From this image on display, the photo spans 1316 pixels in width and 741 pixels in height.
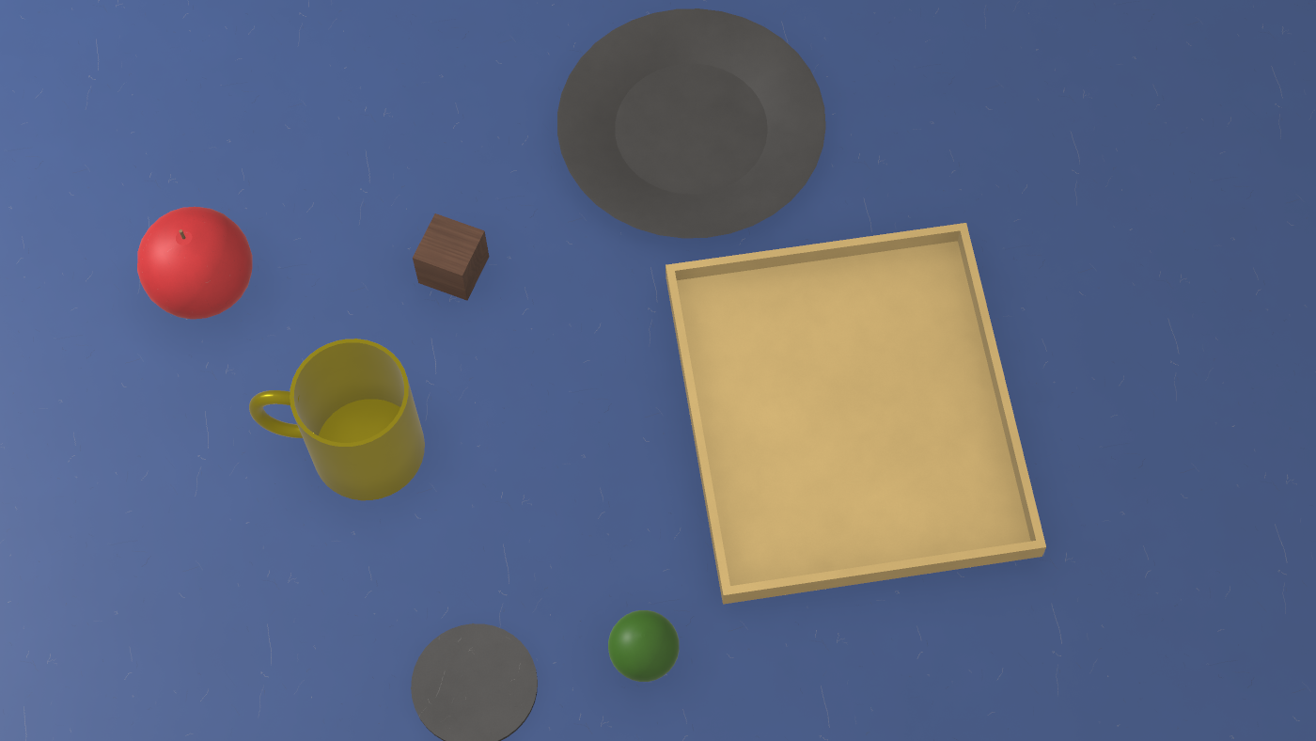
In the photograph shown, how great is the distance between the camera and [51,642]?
147.2 cm

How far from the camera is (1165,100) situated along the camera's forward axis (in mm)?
1653

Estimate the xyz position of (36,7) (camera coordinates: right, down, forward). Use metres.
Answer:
(-0.508, -0.297, 1.702)

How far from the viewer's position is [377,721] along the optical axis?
4.741 feet

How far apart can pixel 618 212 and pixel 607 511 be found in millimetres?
239

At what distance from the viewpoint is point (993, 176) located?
1625 mm

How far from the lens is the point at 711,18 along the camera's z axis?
167.3cm

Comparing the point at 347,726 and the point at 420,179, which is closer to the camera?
the point at 347,726

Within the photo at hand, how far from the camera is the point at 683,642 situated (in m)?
1.467

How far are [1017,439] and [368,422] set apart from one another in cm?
47.4

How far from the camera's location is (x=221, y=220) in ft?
5.052

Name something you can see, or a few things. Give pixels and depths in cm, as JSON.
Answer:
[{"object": "coaster", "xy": [474, 684], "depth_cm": 145.2}, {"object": "mug", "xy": [351, 410], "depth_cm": 154.1}]

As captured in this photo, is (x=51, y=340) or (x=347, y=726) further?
(x=51, y=340)

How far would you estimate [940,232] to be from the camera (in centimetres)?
158.2

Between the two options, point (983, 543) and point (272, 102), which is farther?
point (272, 102)

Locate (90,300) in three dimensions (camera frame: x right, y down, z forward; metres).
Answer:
(-0.432, -0.053, 1.587)

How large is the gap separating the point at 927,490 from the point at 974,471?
0.038 m

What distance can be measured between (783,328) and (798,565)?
18.9cm
